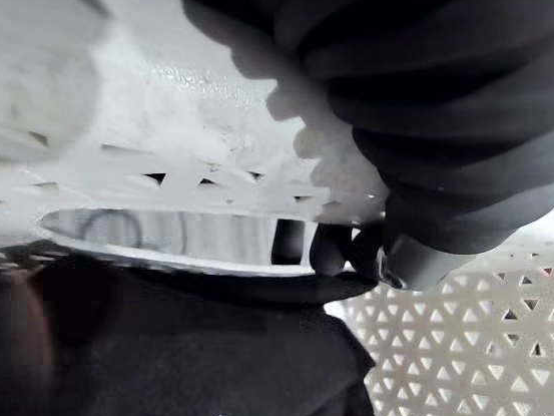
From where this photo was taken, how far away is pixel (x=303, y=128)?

Approximately 0.068 m.

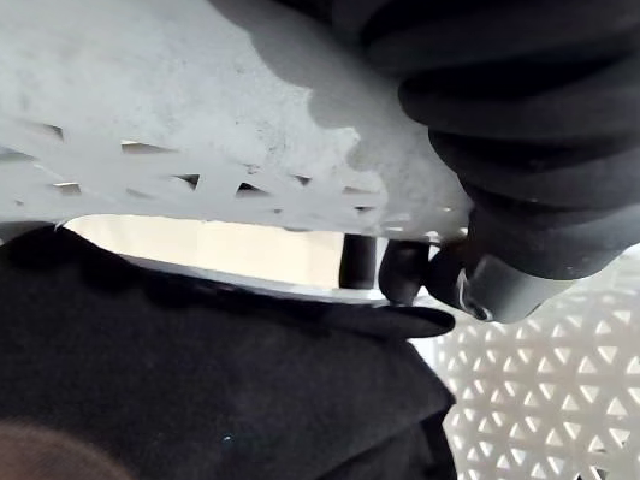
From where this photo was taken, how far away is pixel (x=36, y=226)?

Approximately 0.103 m.

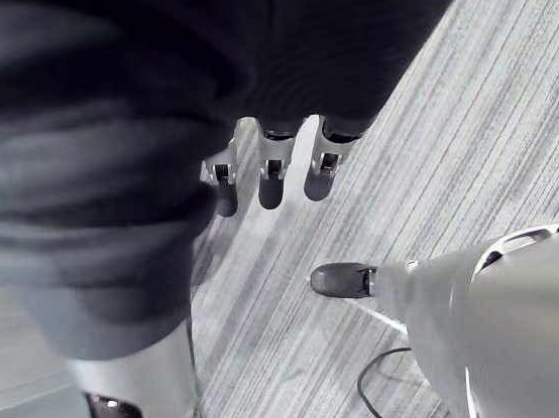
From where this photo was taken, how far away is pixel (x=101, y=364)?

Approximately 0.057 m.

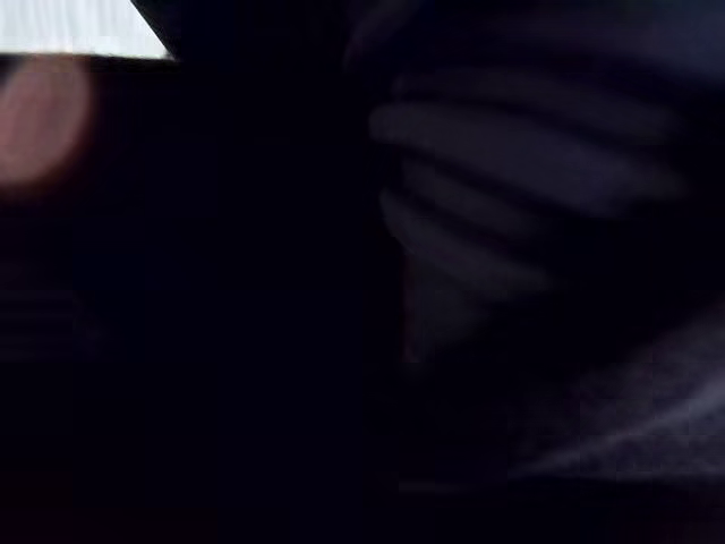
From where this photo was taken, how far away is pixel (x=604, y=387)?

Approximately 0.062 m.

